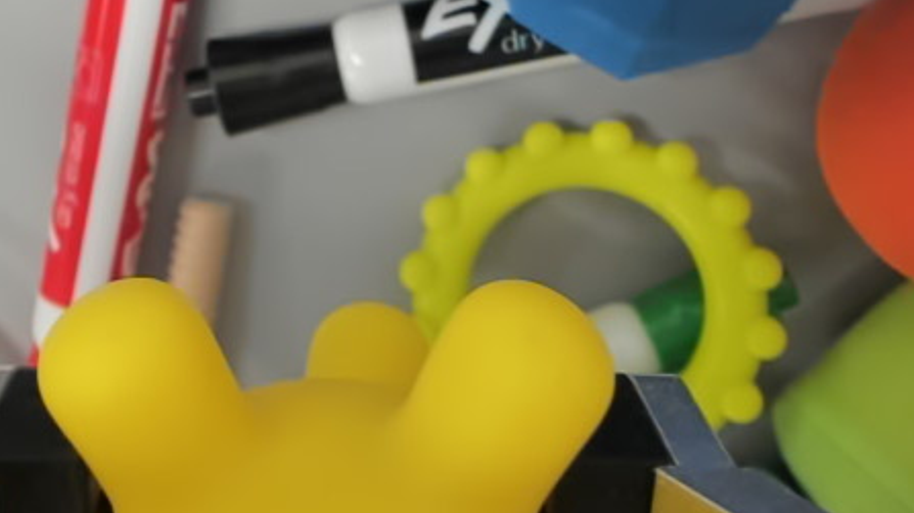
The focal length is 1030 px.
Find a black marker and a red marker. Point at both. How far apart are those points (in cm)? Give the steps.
Black marker: pixel (360, 60), depth ≈ 18.1 cm
Red marker: pixel (119, 105), depth ≈ 18.2 cm
Gap in the image plane ≈ 4.3 cm
Depth gap = 18.2 − 18.1 = 0.1 cm
Total distance = √(gap in the image plane² + depth gap²) = √(4.3² + 0.1²) = 4.3 cm
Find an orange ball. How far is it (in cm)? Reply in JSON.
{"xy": [902, 146], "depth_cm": 16.0}
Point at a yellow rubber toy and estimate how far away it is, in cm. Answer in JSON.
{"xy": [330, 452], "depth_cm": 9.0}
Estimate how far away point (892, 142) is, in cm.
16.2
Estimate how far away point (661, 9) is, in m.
0.141
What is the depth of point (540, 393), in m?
0.086
